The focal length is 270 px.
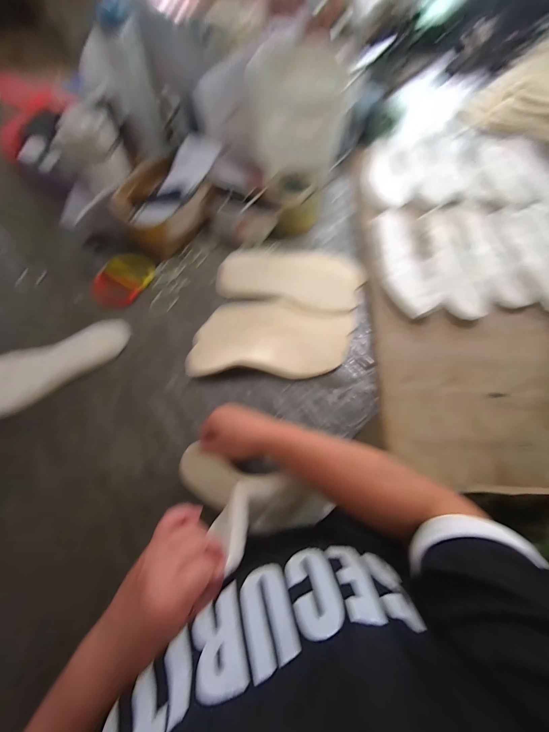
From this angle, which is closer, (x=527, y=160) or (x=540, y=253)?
(x=540, y=253)

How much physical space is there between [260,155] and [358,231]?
10.18 inches

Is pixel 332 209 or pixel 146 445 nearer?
pixel 146 445

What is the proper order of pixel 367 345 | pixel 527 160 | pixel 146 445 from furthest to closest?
pixel 527 160, pixel 367 345, pixel 146 445

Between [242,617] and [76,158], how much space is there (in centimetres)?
79.7

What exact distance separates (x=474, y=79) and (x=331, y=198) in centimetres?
70.9

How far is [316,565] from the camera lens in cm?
23.7

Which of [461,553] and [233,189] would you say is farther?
[233,189]

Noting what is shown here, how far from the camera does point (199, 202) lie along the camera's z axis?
549 mm

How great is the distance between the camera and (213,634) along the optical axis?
212 millimetres

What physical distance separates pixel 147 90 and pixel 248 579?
858 millimetres

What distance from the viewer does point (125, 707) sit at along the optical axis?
7.70 inches

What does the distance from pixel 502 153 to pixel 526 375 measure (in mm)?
633

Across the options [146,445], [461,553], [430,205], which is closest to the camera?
[461,553]

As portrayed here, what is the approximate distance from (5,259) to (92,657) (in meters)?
0.681

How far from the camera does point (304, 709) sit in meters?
0.167

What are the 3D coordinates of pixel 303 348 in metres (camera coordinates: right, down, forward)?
(0.054, -0.031, 0.498)

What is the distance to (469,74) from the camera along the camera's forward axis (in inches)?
34.22

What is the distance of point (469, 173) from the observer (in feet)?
2.137

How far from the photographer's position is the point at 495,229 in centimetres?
58.3

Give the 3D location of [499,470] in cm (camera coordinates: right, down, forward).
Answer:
(34.7, 16.1, 41.6)

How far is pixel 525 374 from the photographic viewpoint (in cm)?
47.7

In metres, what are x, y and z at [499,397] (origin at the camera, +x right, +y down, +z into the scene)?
(0.387, 0.054, 0.463)
